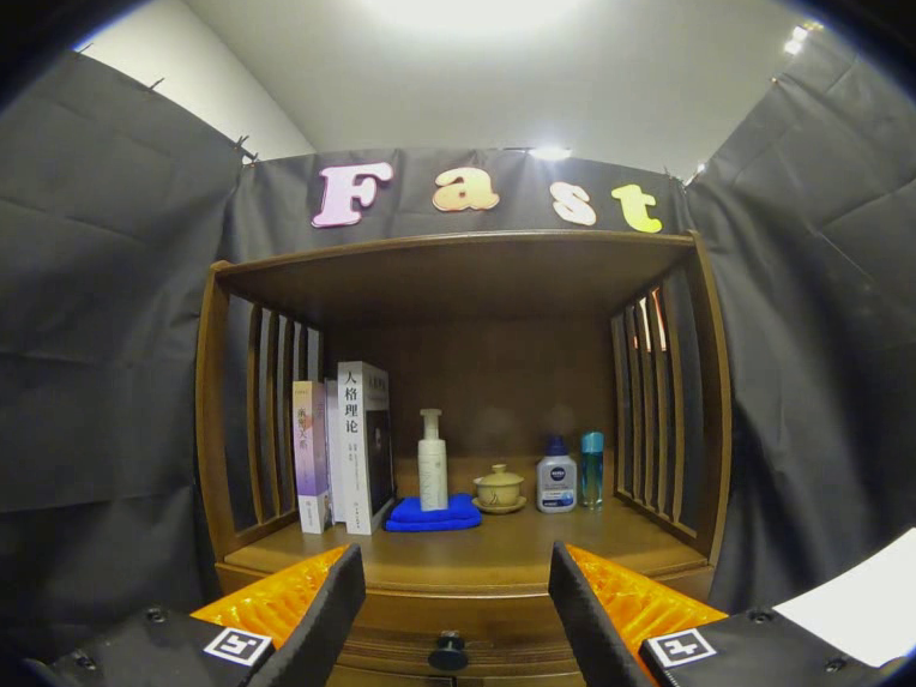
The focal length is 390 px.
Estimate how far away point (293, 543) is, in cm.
43.2
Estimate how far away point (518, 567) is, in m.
0.377
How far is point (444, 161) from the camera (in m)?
1.216
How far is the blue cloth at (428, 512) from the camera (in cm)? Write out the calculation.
Actual size ≈ 12.5 cm
Edge pixels: (389, 515), (479, 510)
Size in the image = sqrt((479 - 389)^2 + (515 - 510)^2) = 90 px
Distance = focal length * actual size / size in the image = 390 * 12.5 / 90 = 54.2 cm
